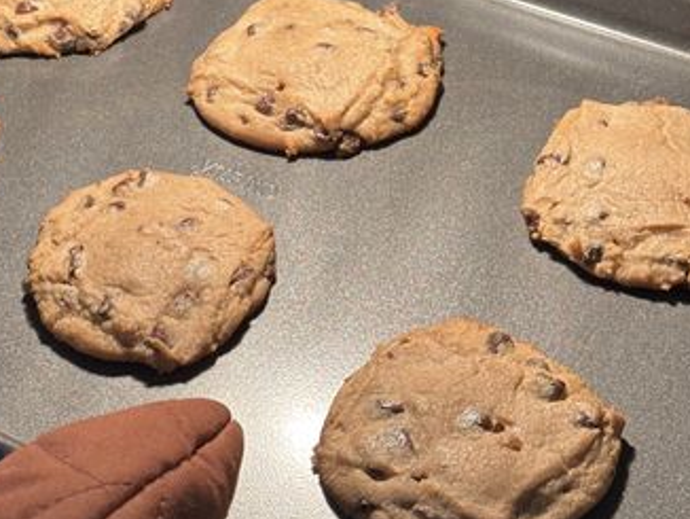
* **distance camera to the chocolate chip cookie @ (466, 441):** 730 millimetres
